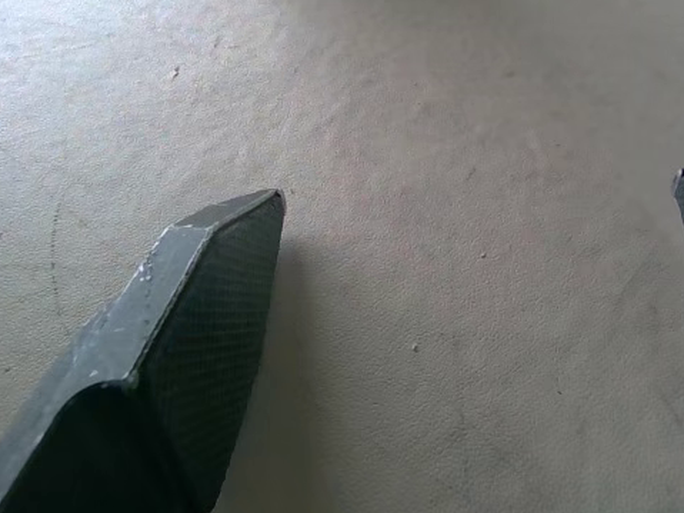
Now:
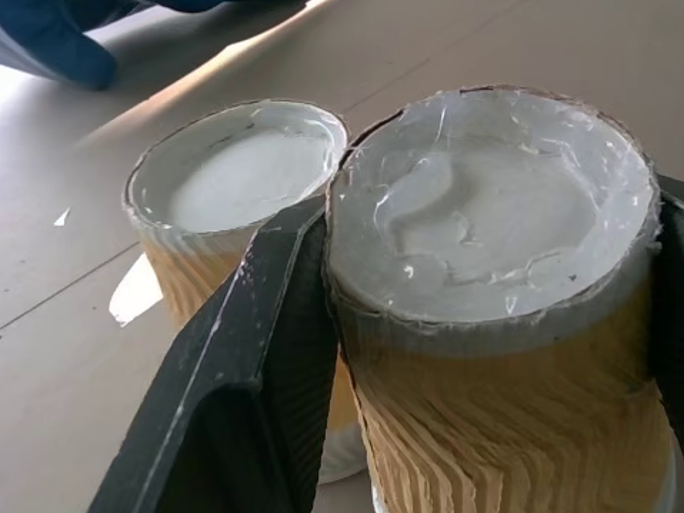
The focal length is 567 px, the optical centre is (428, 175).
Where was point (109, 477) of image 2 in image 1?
on the gripper
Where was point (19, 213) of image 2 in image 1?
out of view
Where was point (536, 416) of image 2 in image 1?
moved
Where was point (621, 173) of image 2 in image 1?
moved
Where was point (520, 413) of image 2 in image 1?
moved
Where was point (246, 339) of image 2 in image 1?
on the gripper
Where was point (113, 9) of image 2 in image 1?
out of view
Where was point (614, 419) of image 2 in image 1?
on the gripper
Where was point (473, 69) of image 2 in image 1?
out of view
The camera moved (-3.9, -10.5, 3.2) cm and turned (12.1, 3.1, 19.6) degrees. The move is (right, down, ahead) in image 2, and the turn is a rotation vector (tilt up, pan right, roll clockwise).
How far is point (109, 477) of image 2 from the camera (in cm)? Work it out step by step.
Match in image 1: it moves with the camera, so can't triangulate
Estimated depth ≈ 5.5 cm
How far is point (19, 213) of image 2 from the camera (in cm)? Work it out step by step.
Match in image 1: out of view, so can't triangulate
Estimated depth ≈ 27.1 cm
